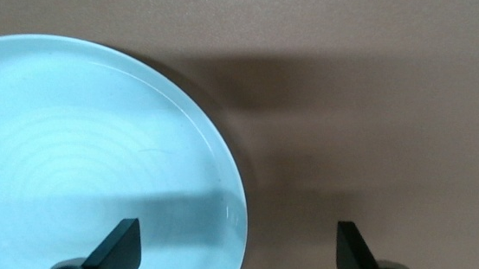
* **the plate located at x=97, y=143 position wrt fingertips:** 2.9 inches left; 1.6 inches up; 0.5 inches forward
